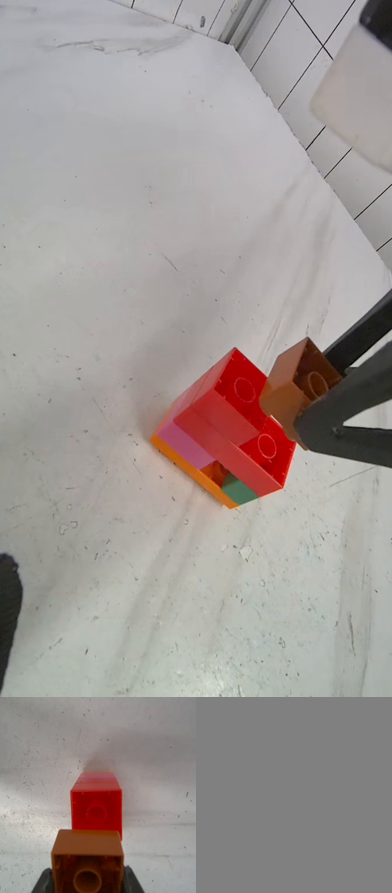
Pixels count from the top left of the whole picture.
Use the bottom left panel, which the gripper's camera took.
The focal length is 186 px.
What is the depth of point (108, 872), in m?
0.088
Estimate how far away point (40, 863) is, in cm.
20.1
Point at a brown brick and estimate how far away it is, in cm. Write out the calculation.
Position in the image: (87, 874)
Edge pixels: (52, 872), (122, 874)
Apparent size = √((122 - 52)² + (874 - 872)²) = 70 px
True size ≈ 3.2 cm
Distance from the camera = focal length · true size / apparent size = 186 · 3.2 / 70 = 8.5 cm
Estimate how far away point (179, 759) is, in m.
0.178
